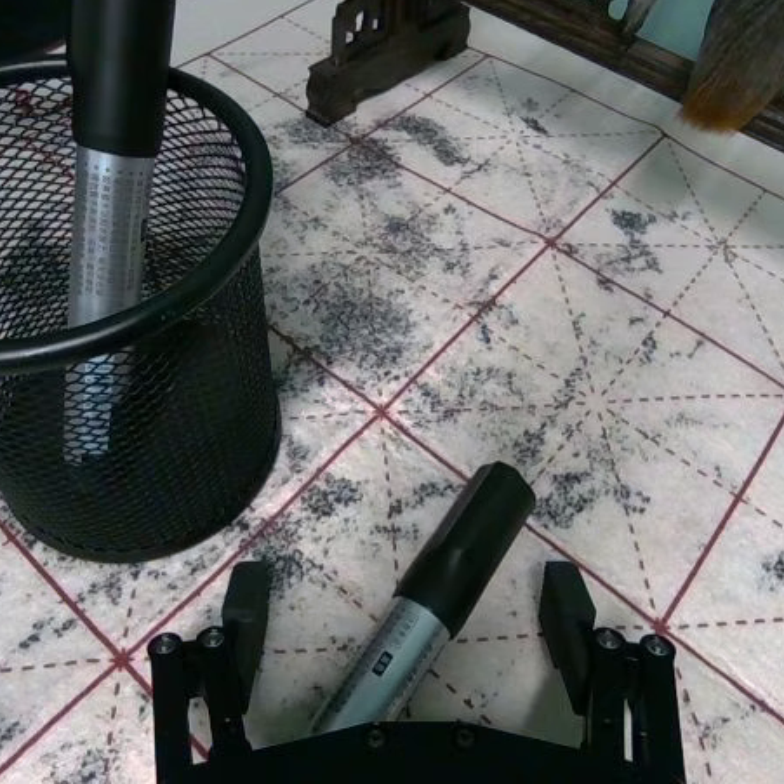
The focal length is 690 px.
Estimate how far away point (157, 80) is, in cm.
14.3
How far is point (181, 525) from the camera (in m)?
0.178
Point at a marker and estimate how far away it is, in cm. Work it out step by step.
Location: (444, 583)
Endpoints: (397, 590), (459, 629)
Span in the image = √((459 - 397)² + (629 - 590)²) = 73 px
True span ≈ 1.8 cm
Distance from the camera = focal length · true span / span in the image = 690 · 1.8 / 73 = 17.0 cm
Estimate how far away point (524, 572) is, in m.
0.189
